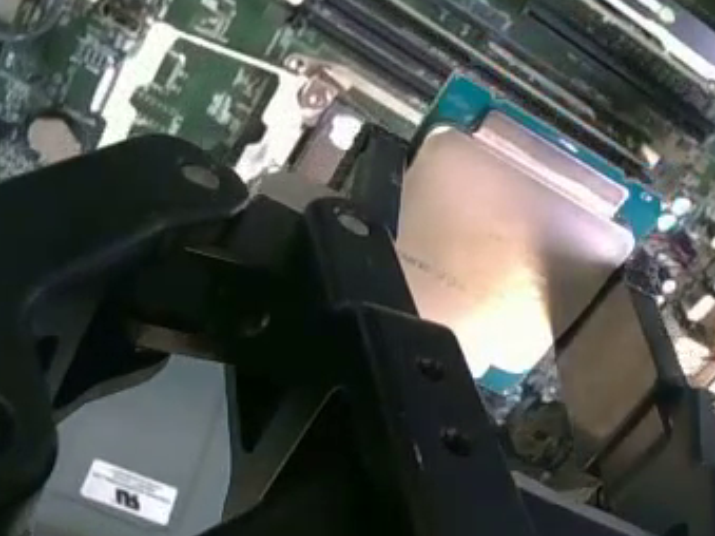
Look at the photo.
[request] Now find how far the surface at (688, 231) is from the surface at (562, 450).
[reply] 0.132 m
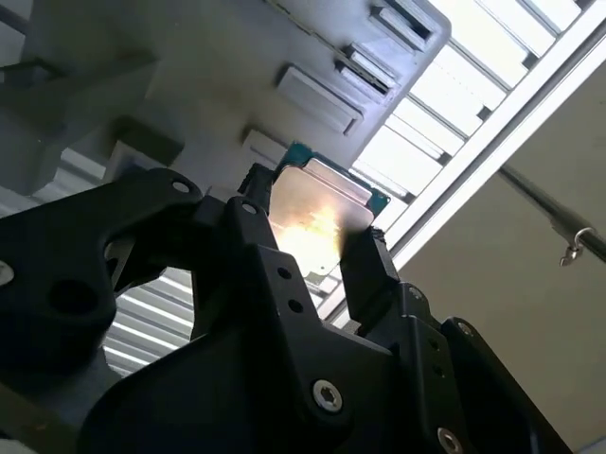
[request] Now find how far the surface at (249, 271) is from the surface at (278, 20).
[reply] 0.193 m
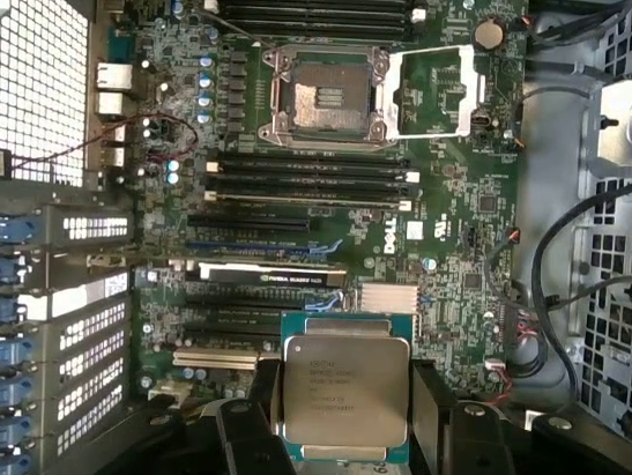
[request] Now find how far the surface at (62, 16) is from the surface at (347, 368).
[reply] 0.267 m
